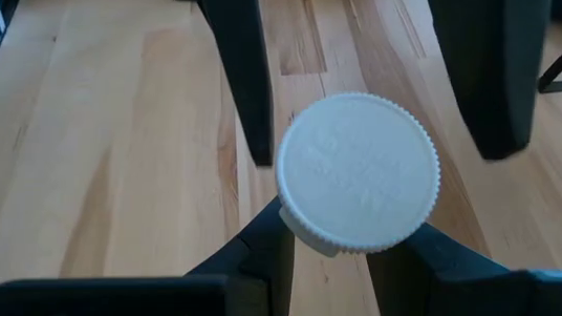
Question: Is pixel 41,225 more in the foreground than pixel 294,0? Reply YES or NO.
Answer: YES

Question: What is the distance between the camera and the white cap located at 359,171?
Answer: Its depth is about 5.8 cm.

Question: Between the white cap located at 359,171 and pixel 121,309, what's the distance?
Answer: My estimate is 4.0 cm.

Question: Which is more close to camera, pixel 189,61 or pixel 19,197?
Answer: It looks like pixel 19,197 is nearer.

Question: please estimate depth for pixel 121,309
Answer: That's 3.7 cm.

Question: Range to pixel 233,138?
Answer: Depth: 28.6 cm.

Question: Please compute the straight-line distance between pixel 19,197 and pixel 233,138.
Answer: That's roughly 16.7 cm.

Question: Distance between pixel 41,225 and pixel 517,226 please
Answer: Around 35.0 cm.

